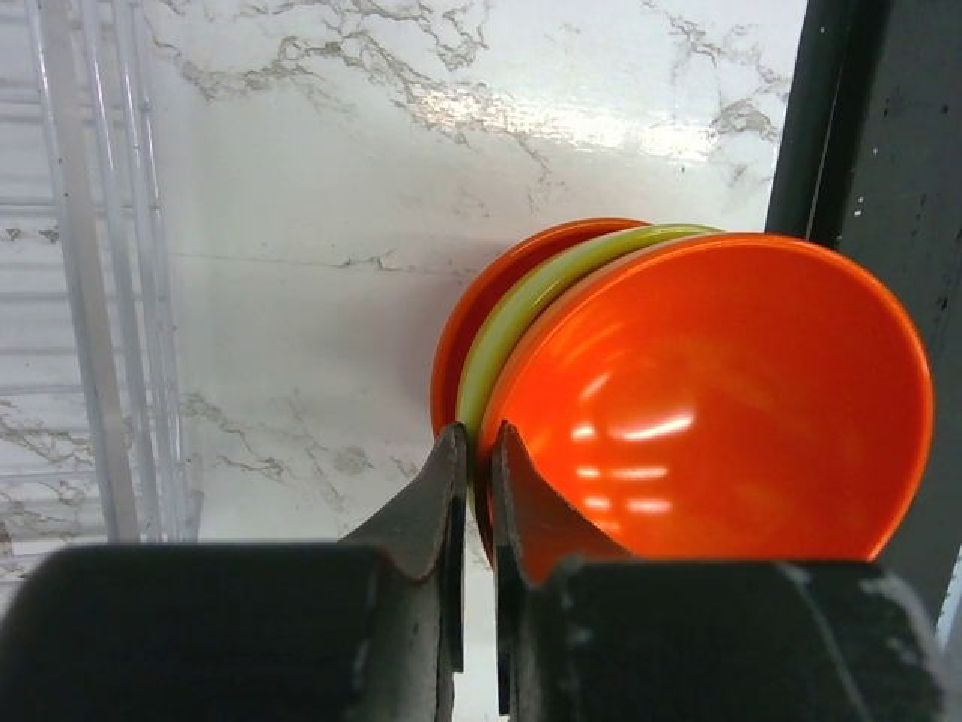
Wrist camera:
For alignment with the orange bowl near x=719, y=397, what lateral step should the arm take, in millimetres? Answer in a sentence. To be in line with the orange bowl near x=719, y=397, the fingertips should slide 72mm right.
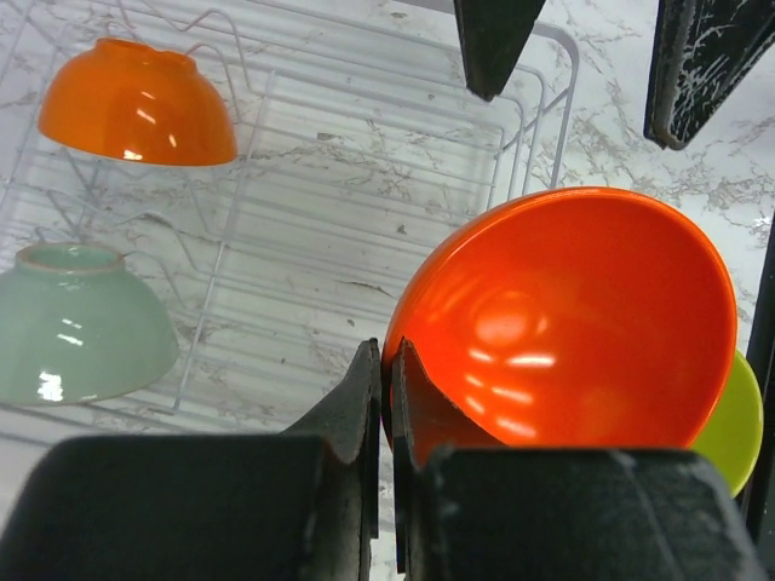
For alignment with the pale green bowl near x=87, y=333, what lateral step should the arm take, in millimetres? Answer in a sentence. To be in line with the pale green bowl near x=87, y=333, the fingertips should slide 164mm left.
